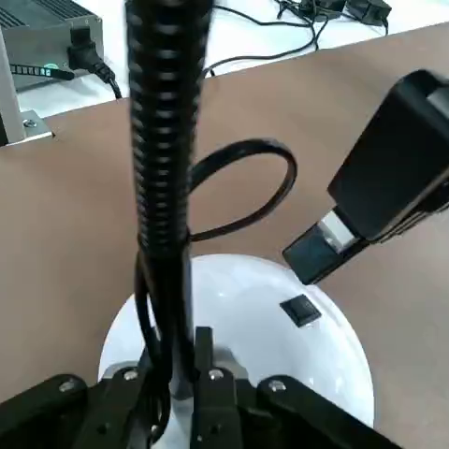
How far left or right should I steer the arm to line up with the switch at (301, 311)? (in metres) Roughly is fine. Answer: right by 0.06 metres
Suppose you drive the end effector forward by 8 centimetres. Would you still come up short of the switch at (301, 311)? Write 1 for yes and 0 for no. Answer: 0
